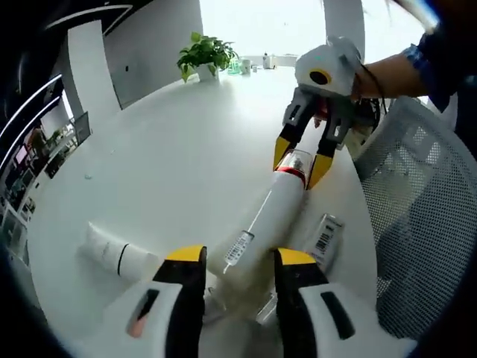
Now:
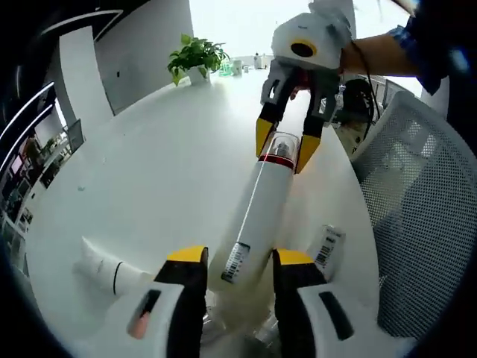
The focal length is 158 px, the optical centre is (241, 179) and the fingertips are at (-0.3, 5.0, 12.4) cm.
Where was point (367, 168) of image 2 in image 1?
[369, 168]
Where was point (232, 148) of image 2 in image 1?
[240, 148]
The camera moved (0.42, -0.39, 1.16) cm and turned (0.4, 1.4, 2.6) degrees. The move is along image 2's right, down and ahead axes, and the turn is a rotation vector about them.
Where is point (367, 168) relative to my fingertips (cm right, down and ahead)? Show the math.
Match in image 1: (369, 168)
Lens distortion: too large to triangulate
Depth by eye ≈ 18.1 cm
Right of the camera ≈ 19.2 cm
Down from the camera ≈ -1.5 cm
Offset = (right, down, depth) − fingertips = (19.2, -1.5, 18.1) − (-0.3, 5.0, 12.4) = (19.5, -6.5, 5.7) cm
Would the fingertips close on that exact spot? no
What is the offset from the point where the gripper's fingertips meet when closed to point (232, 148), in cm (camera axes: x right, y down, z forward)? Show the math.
Match in image 1: (240, 148)
Lens distortion: small
Corrected for the turn = (240, 148) rotated by (-0.4, -1.4, -2.6) degrees = (235, 149)
Parallax in x = 235 − 232 = 3 px, too small to triangulate
Depth by eye ≈ 27.2 cm
Right of the camera = (x − centre x) × depth / focal length = (232 − 241) × 27.2 / 158 = -1.5 cm
Down from the camera = (y − centre y) × depth / focal length = (148 − 179) × 27.2 / 158 = -5.3 cm
Offset = (right, down, depth) − fingertips = (-1.5, -5.3, 27.2) − (-0.3, 5.0, 12.4) = (-1.2, -10.3, 14.8) cm
Would the fingertips close on that exact spot? no
